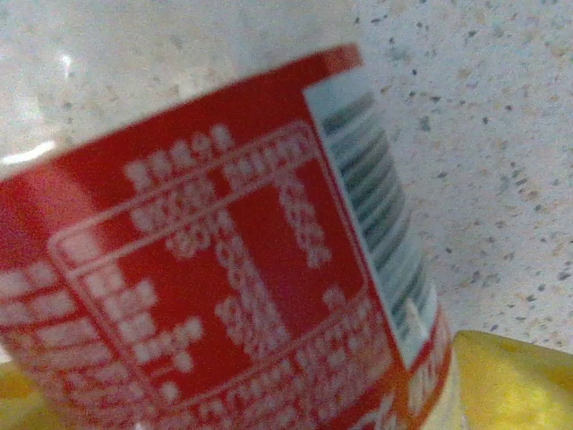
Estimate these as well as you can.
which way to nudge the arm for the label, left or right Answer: left
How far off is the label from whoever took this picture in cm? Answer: 5.1
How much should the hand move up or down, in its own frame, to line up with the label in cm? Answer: 4.3 up
